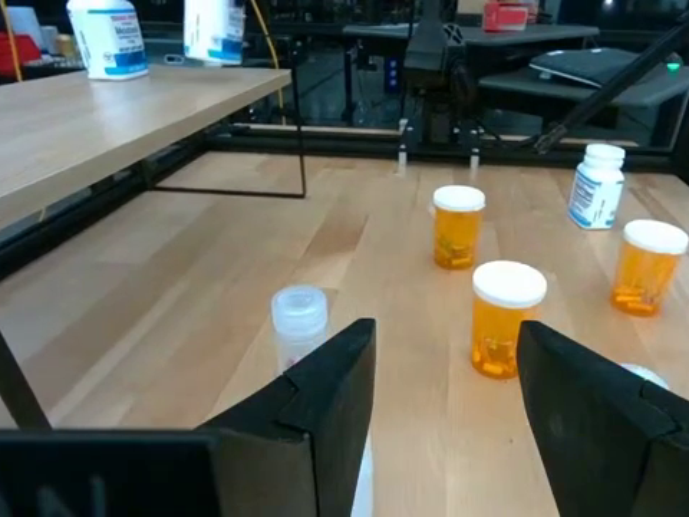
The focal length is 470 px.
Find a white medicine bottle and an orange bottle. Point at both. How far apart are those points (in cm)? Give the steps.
White medicine bottle: pixel (299, 302), depth ≈ 27.2 cm
Orange bottle: pixel (656, 241), depth ≈ 34.4 cm
Difference across the image ≈ 25.2 cm
Depth difference = 34.4 - 27.2 = 7.2 cm
Straight-line distance = √(difference across the image² + depth difference²) = √(25.2² + 7.2²) = 26.2 cm
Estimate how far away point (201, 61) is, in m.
0.408
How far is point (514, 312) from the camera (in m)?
0.279
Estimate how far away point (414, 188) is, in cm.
61.4
